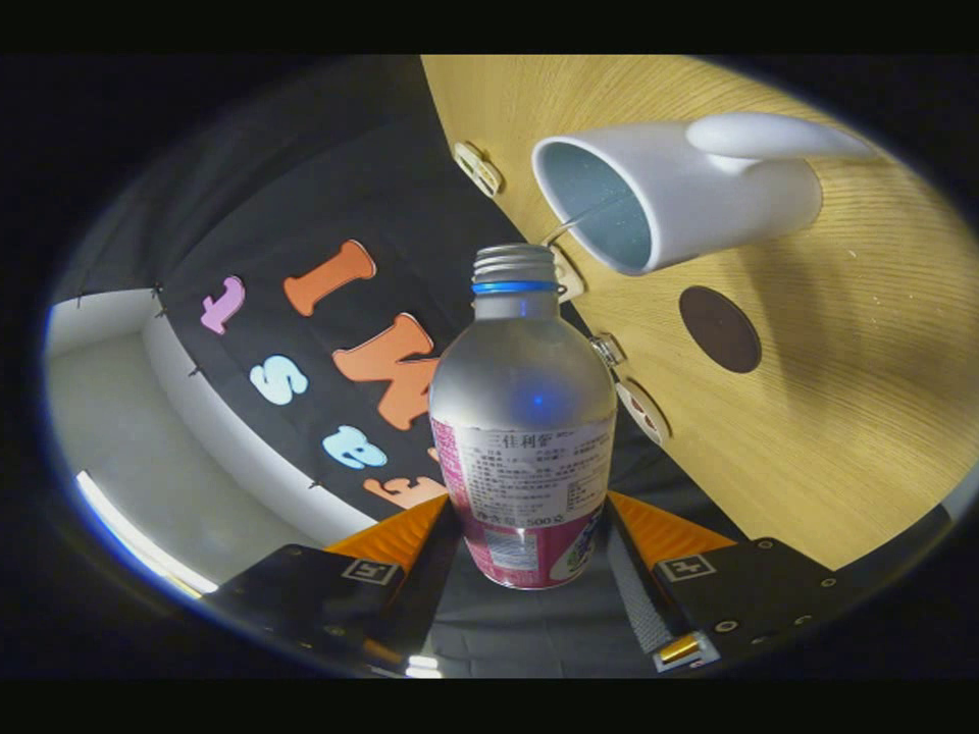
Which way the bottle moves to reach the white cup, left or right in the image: right.
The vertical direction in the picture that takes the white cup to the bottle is down.
